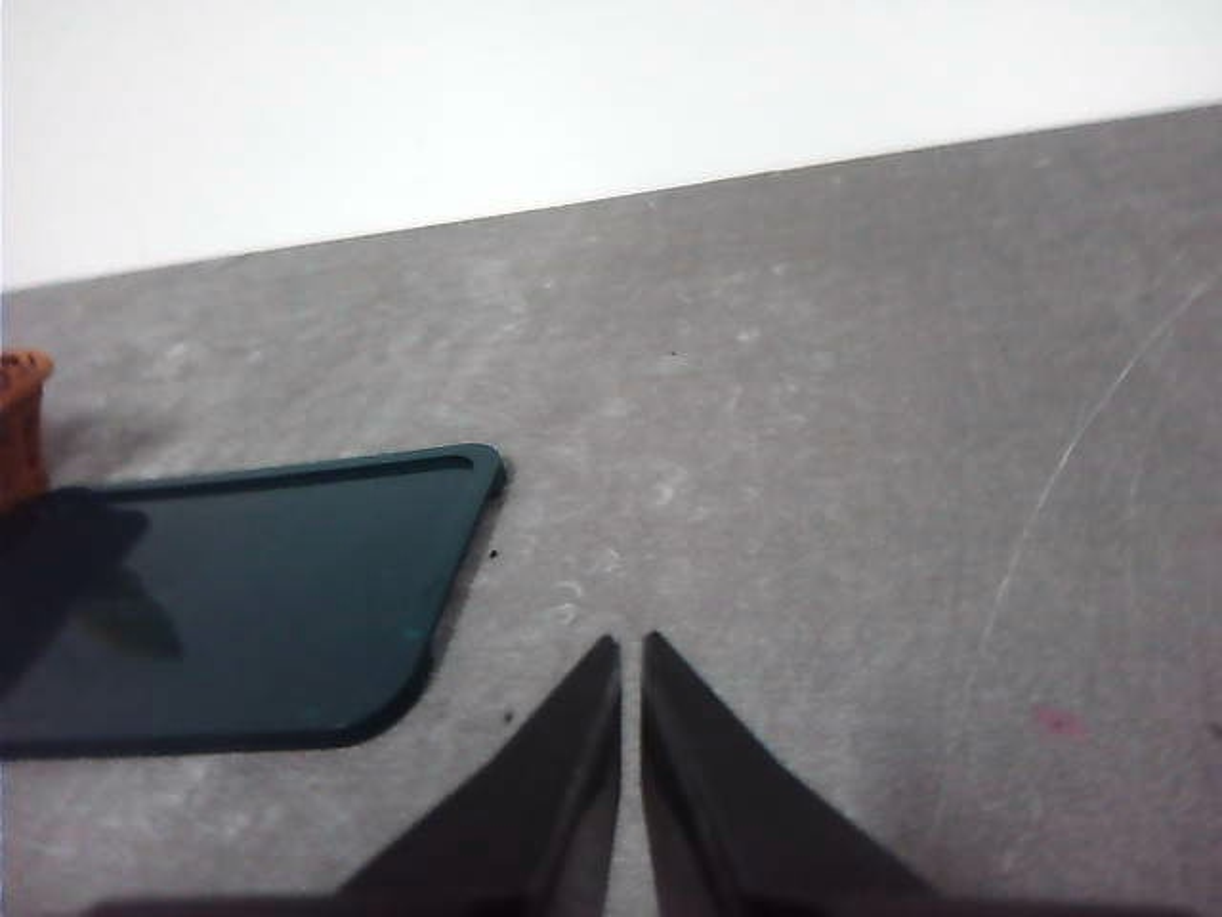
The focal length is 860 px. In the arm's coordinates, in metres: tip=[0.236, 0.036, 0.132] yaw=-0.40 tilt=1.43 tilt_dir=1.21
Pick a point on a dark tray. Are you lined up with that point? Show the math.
Dark tray: at (230, 602)
Where the gripper would land if it went straight down: below the picture
Error right in the picture ≈ -0.190 m
Error up in the picture ≈ 0.179 m
Picture right, in the arm's axes = (cos(yaw), sin(yaw)) = (cos(-0.40), sin(-0.40)) = (0.921, -0.389)
Picture up, in the arm's axes = (-sin(yaw), cos(yaw)) = (0.389, 0.921)
Move = error right × picture right + error up × picture up = -0.190 × (0.921, -0.389) + 0.179 × (0.389, 0.921) = (-0.105, 0.239) m
Target = tip + move = (0.236, 0.036) + (-0.105, 0.239) = (0.131, 0.275) m
Distance to move = √((-0.105)² + 0.239²) = 0.261 m
Lined up (within 0.02 m)? 0.261 ≥ 0.02, so no
